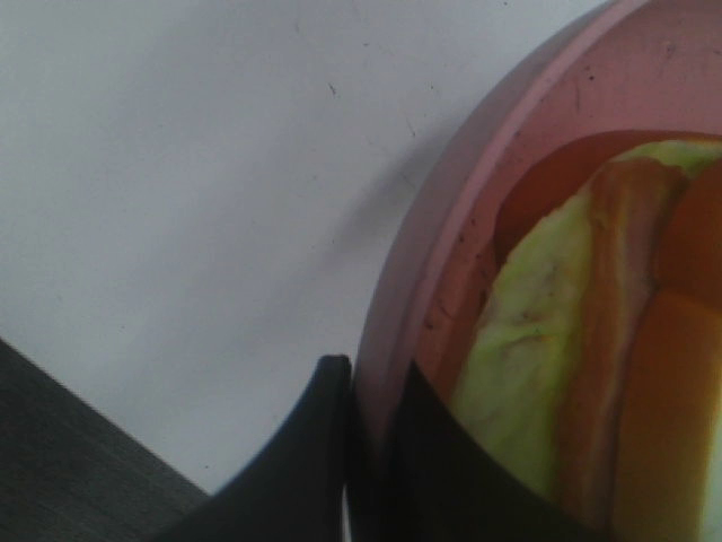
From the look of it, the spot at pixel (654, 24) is one hundred thirty-one millimetres from the camera.
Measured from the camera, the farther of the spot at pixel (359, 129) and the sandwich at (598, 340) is the spot at pixel (359, 129).
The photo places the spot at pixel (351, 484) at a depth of ninety-nine millimetres.
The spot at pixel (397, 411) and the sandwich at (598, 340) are fifty millimetres apart.
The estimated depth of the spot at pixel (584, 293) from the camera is one hundred seventeen millimetres.
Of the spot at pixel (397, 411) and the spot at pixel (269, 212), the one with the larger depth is the spot at pixel (269, 212).
